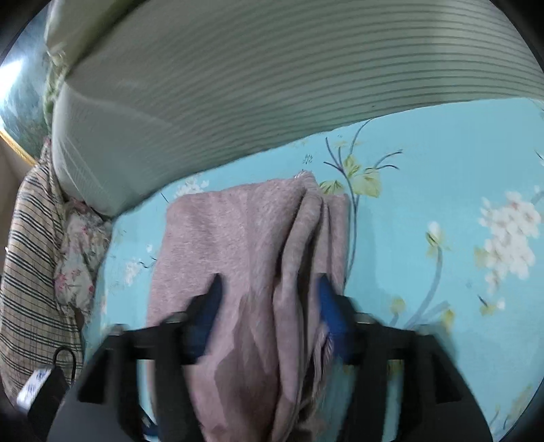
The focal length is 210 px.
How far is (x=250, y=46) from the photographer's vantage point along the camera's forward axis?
13.5 centimetres

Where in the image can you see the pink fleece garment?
(251, 252)

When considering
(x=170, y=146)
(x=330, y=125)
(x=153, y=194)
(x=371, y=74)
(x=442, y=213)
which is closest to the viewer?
(x=442, y=213)

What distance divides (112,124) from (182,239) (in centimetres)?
21.8

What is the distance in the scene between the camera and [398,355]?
0.055 meters

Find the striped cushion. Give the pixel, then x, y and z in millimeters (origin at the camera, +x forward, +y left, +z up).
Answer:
(238, 85), at (175, 33, 139)

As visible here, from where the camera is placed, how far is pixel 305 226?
12.7cm

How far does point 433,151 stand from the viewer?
12.3cm

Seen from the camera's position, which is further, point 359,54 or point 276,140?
point 276,140

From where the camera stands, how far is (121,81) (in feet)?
0.522

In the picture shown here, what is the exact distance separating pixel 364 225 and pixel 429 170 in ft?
0.229

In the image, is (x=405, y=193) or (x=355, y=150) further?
(x=355, y=150)

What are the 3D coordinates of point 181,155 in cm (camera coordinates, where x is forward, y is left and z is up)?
(28.1, 13.4, 10.2)

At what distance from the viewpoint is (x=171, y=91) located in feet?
0.597

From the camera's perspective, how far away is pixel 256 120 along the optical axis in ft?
0.707

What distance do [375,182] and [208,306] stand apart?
145 millimetres

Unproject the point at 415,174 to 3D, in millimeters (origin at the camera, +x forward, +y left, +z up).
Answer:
(127, -110, 37)

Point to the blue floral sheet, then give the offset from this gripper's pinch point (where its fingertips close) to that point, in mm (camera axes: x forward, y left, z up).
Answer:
[441, 190], offset (-20, -120, 60)

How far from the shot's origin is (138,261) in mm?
344

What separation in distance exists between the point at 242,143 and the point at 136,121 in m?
0.160
